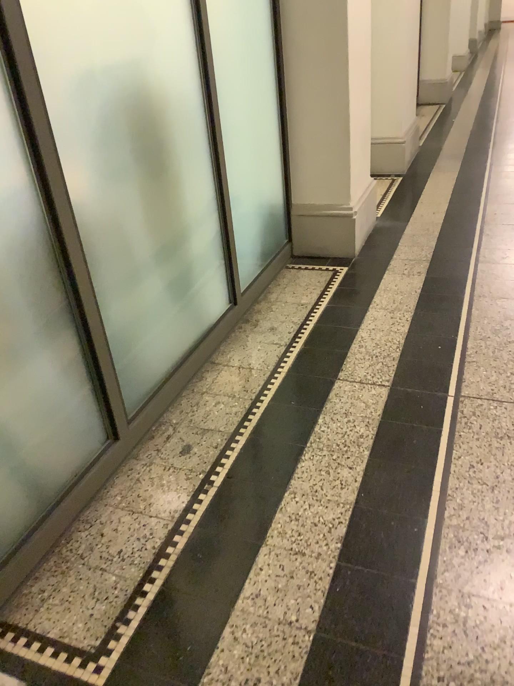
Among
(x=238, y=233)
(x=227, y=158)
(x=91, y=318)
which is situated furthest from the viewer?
(x=238, y=233)

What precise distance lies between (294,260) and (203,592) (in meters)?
2.17

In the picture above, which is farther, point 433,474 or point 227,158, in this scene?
point 227,158

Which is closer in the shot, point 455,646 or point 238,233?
point 455,646

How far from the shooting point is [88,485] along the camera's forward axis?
171 cm

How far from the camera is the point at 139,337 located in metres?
1.94

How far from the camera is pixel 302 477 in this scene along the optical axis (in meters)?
1.73

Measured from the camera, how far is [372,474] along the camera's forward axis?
1714 millimetres

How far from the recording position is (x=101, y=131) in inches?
65.0

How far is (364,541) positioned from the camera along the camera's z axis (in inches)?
59.4

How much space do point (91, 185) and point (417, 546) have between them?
1.33 m

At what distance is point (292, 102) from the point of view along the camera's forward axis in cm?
296

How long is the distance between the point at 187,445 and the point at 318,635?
2.63ft

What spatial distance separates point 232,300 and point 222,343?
0.28 m

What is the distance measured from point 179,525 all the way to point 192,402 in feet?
1.98

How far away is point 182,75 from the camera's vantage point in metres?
2.03

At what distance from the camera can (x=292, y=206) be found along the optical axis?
10.6 feet

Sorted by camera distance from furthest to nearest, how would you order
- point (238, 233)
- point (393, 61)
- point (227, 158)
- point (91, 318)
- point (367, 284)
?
point (393, 61) → point (367, 284) → point (238, 233) → point (227, 158) → point (91, 318)

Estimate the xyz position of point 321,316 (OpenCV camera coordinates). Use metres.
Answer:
(0.30, -0.09, 2.64)

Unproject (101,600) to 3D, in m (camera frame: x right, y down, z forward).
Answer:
(-0.39, 0.66, 1.43)

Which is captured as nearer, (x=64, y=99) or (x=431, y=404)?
(x=64, y=99)

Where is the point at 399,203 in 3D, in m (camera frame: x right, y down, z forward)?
(0.99, -0.92, 3.96)

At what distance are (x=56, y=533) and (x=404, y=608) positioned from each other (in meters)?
0.94
